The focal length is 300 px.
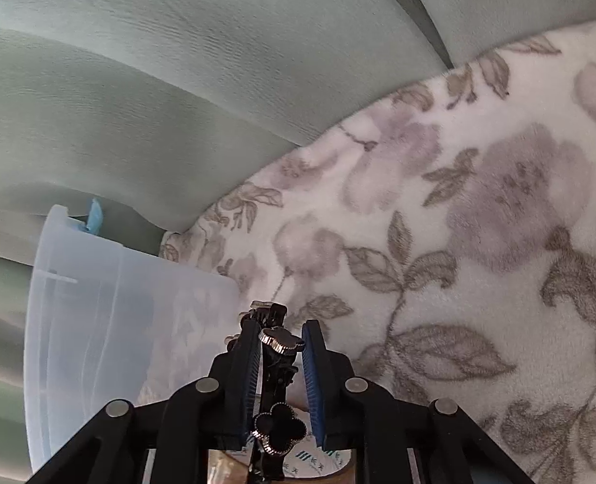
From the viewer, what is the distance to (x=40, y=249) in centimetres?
12.5

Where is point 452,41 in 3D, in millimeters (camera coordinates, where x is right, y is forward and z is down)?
(75, 102, -94)

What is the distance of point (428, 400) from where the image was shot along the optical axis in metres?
0.104

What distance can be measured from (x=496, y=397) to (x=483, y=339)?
0.025 metres

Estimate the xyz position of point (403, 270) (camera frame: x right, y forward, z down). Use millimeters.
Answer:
(50, 133, 13)

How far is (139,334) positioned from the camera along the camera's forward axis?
0.171 m

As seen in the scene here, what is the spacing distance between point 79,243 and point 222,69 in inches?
5.39

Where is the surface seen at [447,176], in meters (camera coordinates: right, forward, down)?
(0.071, 0.125, -0.031)

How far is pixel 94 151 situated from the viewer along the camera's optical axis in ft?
0.557

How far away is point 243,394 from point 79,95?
0.180 m

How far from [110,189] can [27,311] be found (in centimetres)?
13.3

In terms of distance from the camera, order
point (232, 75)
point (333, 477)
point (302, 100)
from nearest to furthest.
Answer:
point (333, 477) → point (232, 75) → point (302, 100)

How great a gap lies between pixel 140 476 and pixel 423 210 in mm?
149

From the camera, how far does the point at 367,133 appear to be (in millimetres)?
162

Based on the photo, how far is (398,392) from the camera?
0.116m

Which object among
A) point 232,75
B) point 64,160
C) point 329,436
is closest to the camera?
point 329,436

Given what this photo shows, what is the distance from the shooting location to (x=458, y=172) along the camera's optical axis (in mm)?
121

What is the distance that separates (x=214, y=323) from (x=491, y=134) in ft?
0.728

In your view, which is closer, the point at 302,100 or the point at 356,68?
the point at 356,68

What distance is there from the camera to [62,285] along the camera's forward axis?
13.4cm

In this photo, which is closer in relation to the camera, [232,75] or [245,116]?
[232,75]

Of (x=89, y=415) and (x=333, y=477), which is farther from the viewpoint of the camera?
(x=89, y=415)

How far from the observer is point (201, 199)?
0.896ft
